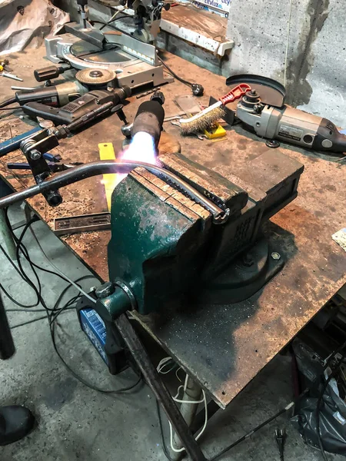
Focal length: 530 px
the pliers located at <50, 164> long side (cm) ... 17
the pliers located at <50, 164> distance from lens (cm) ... 121
